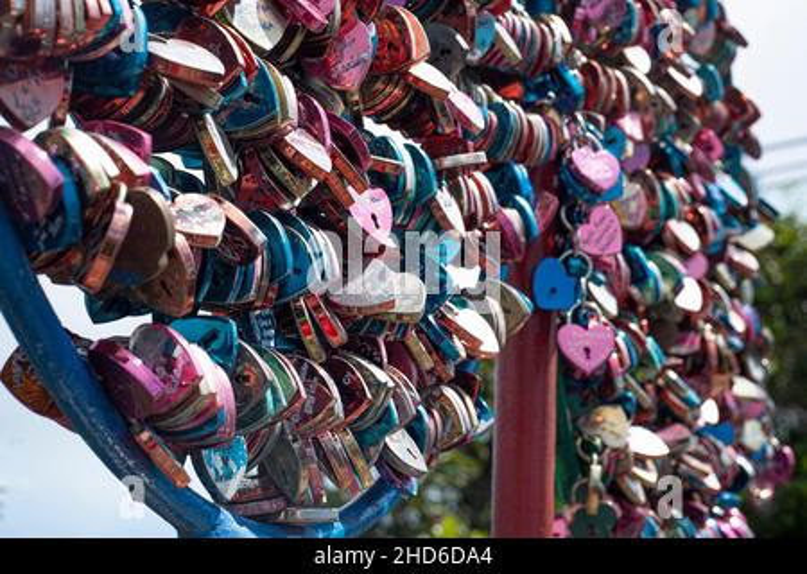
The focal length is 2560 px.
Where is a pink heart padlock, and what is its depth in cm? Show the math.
Position in the image: (373, 214)
Endpoints: (364, 192), (388, 244)
Size in pixels = sqrt((388 - 364)^2 + (244 - 192)^2) = 57 px
Physical size: about 3.9 cm
Depth = focal length * physical size / size in pixels = 2560 * 3.9 / 57 = 175.2 cm
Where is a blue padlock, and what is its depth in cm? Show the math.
Position in the image: (555, 286)
Endpoints: (542, 260), (565, 309)
Size in pixels = sqrt((565 - 542)^2 + (309 - 260)^2) = 54 px
Physical size: about 4.6 cm
Depth = focal length * physical size / size in pixels = 2560 * 4.6 / 54 = 218.1 cm
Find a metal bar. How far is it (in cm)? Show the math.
Position in the image: (526, 420)
Endpoints: (519, 535), (547, 234)
Size in pixels = sqrt((547 - 519)^2 + (535 - 234)^2) = 302 px
Physical size: about 26.2 cm
Depth = focal length * physical size / size in pixels = 2560 * 26.2 / 302 = 222.1 cm
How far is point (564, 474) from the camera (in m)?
2.293
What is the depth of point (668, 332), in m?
2.454
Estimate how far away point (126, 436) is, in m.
1.572
